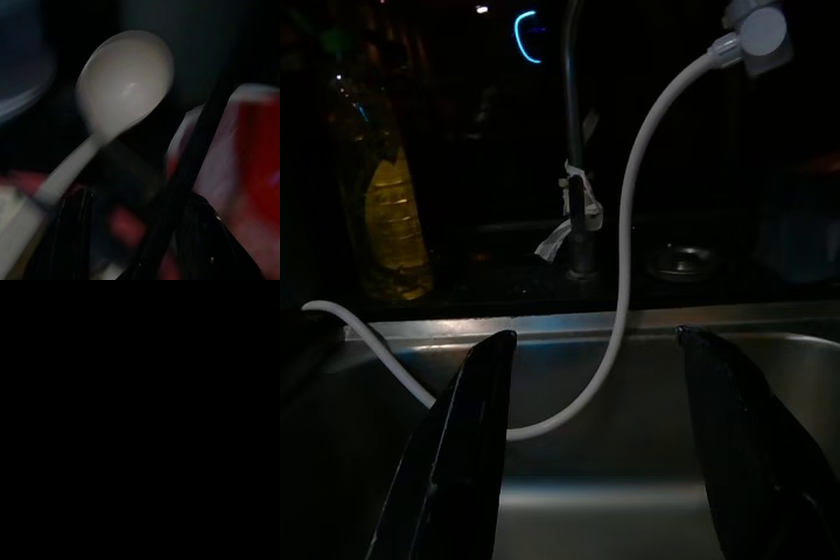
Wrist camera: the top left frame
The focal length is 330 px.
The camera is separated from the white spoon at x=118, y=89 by 25.3 centimeters.
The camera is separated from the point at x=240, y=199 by 19.4 centimeters.
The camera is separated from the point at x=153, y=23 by 26.7 centimeters.
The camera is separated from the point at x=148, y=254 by 9.9 centimeters.
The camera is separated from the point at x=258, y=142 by 19.9 centimeters.
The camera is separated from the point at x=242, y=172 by 19.8 centimeters.
